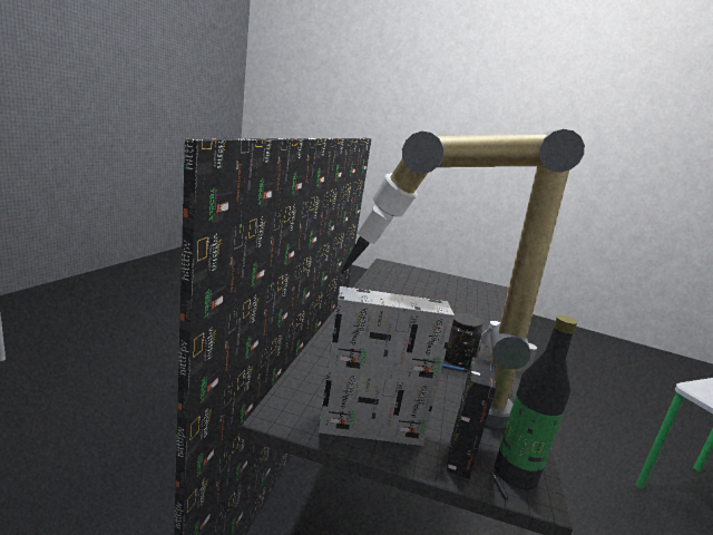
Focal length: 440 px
deeper of point (437, 327) and point (500, 291): point (500, 291)
closest between point (207, 369) and the box at (471, 417): the box at (471, 417)
depth at the bottle at (537, 411): 27.8 in
estimated depth of the jar at (464, 339): 42.9 in
point (326, 428) camera depth: 31.6 in
